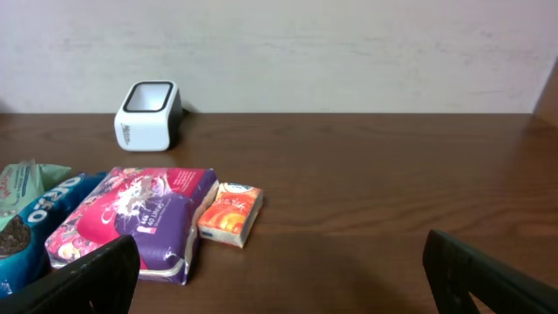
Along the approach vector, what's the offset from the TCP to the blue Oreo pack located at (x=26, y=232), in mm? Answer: The blue Oreo pack located at (x=26, y=232) lies ahead of the gripper tips, along the gripper axis, by 137 mm.
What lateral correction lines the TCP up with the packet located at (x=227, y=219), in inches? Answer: The left/right displacement of the packet located at (x=227, y=219) relative to the tool tip is 2 in to the left.
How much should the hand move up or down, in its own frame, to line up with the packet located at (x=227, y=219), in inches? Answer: For the arm to point straight at the packet located at (x=227, y=219), its up/down shift in the tool frame is 4 in down.
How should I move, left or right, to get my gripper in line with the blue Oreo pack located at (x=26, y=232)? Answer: Measured against the claw, the blue Oreo pack located at (x=26, y=232) lies left.
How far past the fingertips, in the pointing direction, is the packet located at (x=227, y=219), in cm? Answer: The forward offset of the packet located at (x=227, y=219) from the gripper's fingertips along the gripper's axis is 17 cm.
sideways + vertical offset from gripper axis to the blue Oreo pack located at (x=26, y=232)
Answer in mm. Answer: The alignment correction needed for the blue Oreo pack located at (x=26, y=232) in gripper coordinates is 237 mm to the left and 104 mm down.
